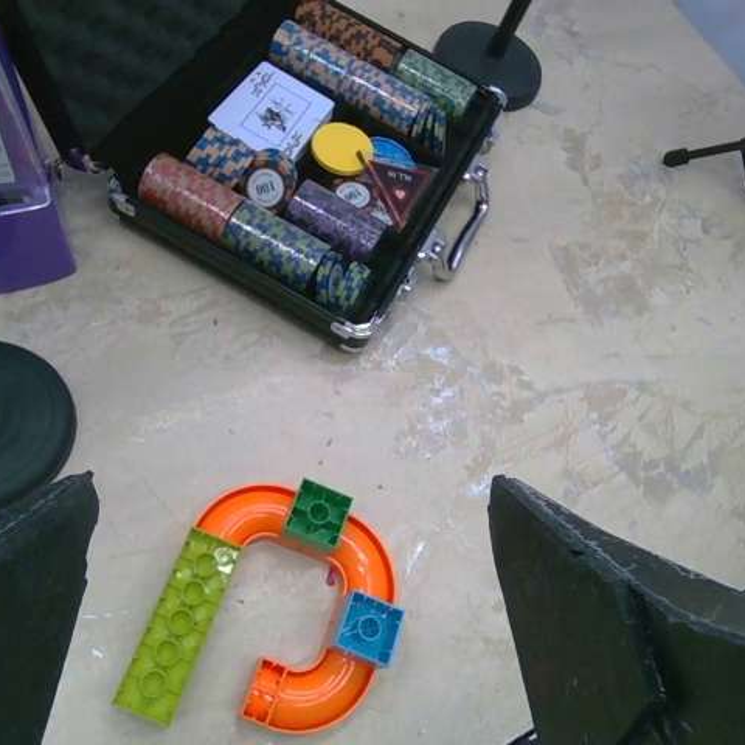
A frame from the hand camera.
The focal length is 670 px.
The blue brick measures 3.7 cm across.
